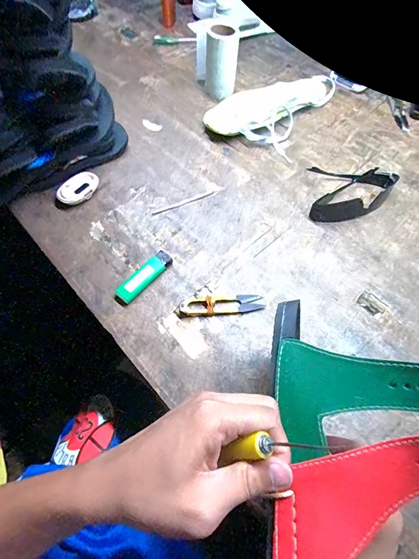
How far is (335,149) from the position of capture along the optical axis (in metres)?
0.519

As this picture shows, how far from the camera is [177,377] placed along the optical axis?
0.336 metres

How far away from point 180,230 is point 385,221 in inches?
11.55

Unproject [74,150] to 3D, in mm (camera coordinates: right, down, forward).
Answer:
(-190, -181, 437)

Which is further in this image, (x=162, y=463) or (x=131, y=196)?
(x=131, y=196)

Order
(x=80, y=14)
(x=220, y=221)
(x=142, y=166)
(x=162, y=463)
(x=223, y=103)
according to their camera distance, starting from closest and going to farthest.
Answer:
(x=162, y=463)
(x=220, y=221)
(x=142, y=166)
(x=223, y=103)
(x=80, y=14)

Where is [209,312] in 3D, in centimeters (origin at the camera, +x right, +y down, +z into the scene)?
(0.0, 4.0, 36.8)

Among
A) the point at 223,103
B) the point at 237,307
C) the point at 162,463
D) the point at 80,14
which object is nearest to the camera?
the point at 162,463

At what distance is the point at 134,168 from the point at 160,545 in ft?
1.657

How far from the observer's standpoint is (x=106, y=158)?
1.604 feet

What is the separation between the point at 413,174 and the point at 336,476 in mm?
477

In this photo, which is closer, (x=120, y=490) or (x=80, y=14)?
(x=120, y=490)

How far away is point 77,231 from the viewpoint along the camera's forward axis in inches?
16.87

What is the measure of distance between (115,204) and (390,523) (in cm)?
45.1

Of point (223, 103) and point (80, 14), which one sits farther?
point (80, 14)

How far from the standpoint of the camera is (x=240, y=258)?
1.361ft

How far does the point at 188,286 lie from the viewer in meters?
0.392

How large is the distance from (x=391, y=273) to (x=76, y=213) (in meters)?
0.436

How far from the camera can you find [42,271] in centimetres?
67.8

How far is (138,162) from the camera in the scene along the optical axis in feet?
1.623

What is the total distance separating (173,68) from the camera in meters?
0.623

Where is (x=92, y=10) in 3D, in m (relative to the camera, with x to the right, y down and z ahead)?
(-0.257, -0.588, 0.680)

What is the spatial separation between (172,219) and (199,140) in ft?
0.570
